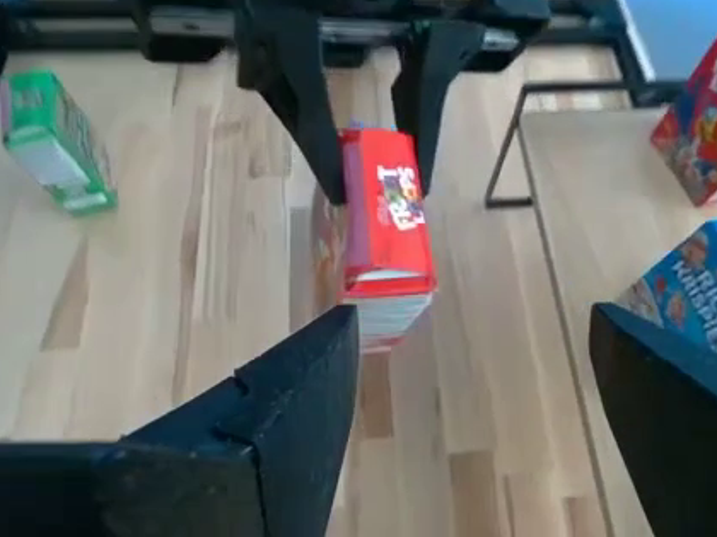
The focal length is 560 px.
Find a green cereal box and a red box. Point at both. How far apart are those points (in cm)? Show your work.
Green cereal box: at (52, 144), depth ~ 44.9 cm
Red box: at (371, 236), depth ~ 20.9 cm
Gap across the image ~ 29.6 cm
Depth gap = 44.9 - 20.9 = 24.0 cm
Distance = sqrt(gap across the image**2 + depth gap**2) = sqrt(29.6**2 + 24.0**2) = 38.1 cm
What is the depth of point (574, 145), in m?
0.45
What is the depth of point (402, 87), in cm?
27.2
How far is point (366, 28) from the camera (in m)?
0.25
